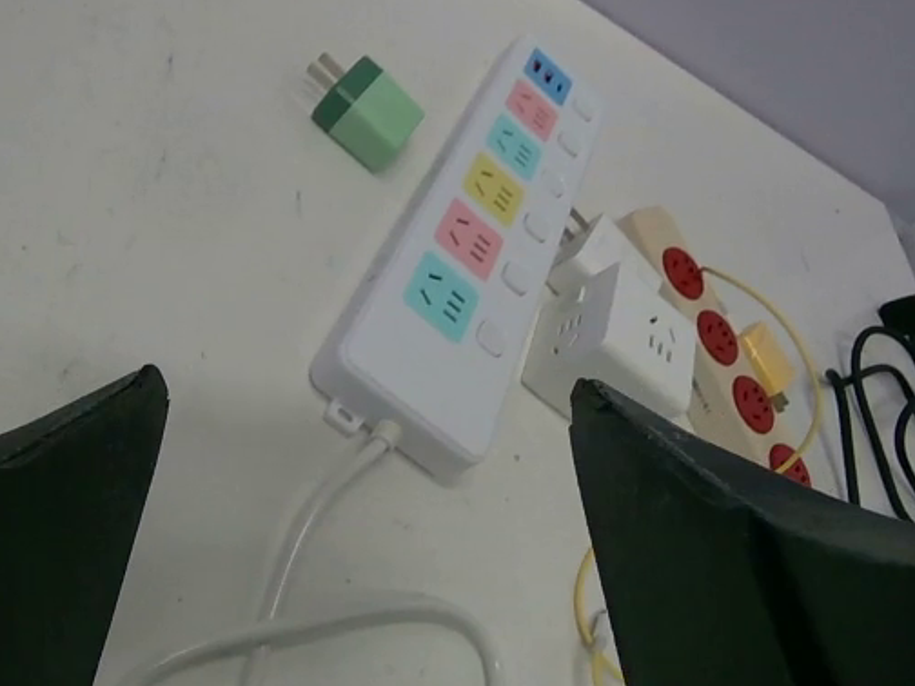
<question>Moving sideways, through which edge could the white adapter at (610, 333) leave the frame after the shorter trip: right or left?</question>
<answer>right</answer>
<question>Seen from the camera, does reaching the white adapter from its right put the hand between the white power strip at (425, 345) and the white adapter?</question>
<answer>no</answer>
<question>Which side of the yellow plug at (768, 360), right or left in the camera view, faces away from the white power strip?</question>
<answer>right</answer>
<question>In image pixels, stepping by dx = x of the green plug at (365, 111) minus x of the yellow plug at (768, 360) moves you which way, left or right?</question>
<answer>left</answer>
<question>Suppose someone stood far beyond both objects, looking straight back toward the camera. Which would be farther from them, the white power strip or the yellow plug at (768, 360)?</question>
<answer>the white power strip</answer>
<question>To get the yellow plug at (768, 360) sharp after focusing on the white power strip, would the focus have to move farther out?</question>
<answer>yes</answer>
